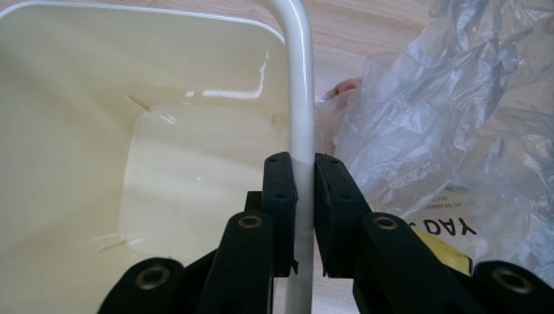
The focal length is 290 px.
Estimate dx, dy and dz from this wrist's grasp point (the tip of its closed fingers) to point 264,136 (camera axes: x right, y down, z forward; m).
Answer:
(-0.020, -0.026, 0.163)

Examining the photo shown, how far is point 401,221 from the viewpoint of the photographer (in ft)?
0.229

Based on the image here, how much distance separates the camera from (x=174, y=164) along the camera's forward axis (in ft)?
0.886

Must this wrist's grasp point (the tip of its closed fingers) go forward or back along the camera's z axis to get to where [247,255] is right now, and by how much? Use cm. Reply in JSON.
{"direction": "back", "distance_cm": 5.3}

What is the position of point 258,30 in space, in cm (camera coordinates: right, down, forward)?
(-0.8, -5.6, 12.7)

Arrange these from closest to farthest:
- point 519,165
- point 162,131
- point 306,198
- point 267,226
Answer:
point 267,226 → point 306,198 → point 519,165 → point 162,131

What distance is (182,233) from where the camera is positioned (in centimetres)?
26.3

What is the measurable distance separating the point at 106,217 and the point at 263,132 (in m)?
0.159

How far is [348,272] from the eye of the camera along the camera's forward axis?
0.077 meters

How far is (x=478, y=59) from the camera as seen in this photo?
0.135 m

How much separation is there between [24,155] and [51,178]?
26 millimetres

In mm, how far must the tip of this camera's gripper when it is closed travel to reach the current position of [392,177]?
63

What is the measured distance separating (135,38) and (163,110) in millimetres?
114

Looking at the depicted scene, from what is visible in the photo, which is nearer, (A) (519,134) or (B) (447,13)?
(B) (447,13)

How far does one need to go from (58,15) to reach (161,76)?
83mm

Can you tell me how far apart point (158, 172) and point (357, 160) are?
19.4cm

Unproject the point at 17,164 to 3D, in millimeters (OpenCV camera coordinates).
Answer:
(-155, 4, 169)

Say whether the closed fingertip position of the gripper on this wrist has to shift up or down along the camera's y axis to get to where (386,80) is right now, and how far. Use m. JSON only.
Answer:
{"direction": "up", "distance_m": 0.047}

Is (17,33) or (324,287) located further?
(324,287)

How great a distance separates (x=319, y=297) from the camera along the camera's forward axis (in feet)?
0.847

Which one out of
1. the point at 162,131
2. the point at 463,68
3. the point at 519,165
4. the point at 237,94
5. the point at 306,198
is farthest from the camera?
the point at 162,131

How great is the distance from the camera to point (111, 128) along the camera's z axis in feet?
0.795

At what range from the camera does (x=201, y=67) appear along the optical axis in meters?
0.198

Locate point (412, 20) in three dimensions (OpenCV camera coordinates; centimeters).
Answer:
(14.0, -14.0, 29.0)

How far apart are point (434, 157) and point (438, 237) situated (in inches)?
4.23

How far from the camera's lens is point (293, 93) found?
92 millimetres
